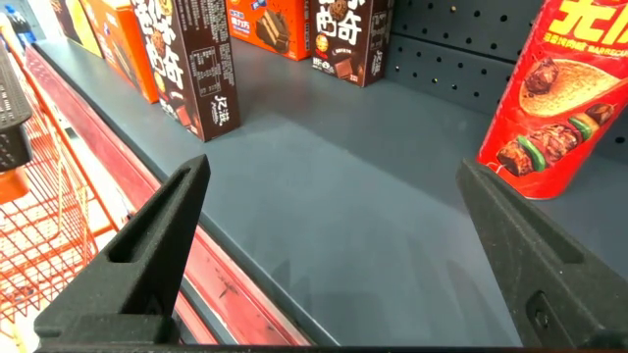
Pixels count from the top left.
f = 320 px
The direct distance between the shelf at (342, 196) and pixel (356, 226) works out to 0.029 metres.
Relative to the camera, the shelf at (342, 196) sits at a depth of 0.241 metres.
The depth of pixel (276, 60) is 0.459 metres.
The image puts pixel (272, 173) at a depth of 0.264 metres.
